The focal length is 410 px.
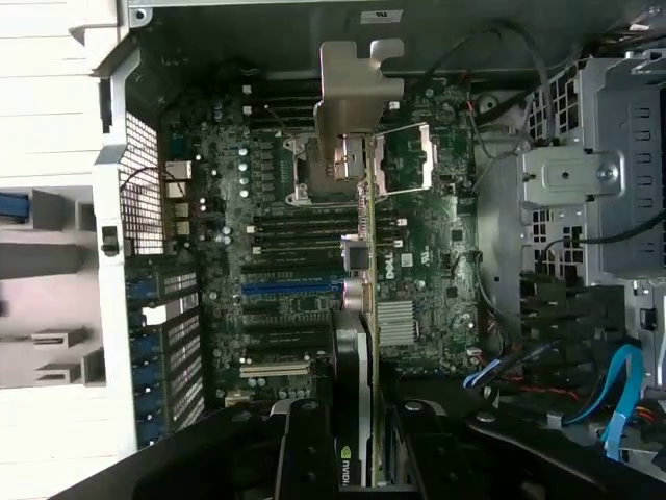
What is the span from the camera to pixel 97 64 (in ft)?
0.863

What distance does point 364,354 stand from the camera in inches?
5.44

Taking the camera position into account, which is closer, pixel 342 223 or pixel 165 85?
pixel 165 85

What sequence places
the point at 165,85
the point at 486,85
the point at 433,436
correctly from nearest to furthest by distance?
1. the point at 433,436
2. the point at 165,85
3. the point at 486,85

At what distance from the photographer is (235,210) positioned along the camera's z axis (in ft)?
1.349

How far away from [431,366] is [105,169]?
34.0cm

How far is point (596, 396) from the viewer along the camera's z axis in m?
0.333

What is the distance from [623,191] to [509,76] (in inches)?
6.56

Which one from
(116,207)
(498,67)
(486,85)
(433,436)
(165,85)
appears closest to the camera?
(433,436)

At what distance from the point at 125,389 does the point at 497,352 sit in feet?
1.133

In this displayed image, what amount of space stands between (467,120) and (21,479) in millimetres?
599

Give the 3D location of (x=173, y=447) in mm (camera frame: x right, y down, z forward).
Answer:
(-34, 41, 86)

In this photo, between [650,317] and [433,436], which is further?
[650,317]

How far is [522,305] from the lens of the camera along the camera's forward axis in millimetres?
376

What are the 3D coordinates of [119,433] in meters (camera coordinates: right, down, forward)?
(-0.138, 0.116, 0.264)

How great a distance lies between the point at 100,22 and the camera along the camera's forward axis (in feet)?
0.847

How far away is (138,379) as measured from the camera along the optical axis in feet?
0.945

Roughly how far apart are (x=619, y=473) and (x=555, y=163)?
1.040ft

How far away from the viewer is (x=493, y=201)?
43.5 cm

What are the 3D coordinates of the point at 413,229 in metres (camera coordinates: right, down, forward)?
(0.083, -0.026, 0.418)

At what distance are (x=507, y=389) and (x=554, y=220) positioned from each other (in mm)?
166

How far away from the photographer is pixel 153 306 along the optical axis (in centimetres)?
30.3

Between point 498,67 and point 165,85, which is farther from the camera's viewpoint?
point 498,67
